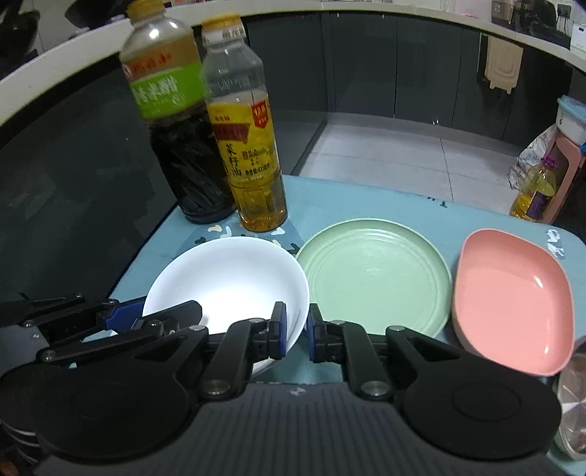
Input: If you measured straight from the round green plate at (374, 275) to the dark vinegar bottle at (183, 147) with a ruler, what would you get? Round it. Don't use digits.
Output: Twenty-three centimetres.
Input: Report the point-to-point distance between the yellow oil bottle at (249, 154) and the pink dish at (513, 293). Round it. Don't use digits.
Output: Twenty-nine centimetres.
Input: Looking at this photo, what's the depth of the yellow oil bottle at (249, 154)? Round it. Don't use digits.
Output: Twenty-three centimetres.
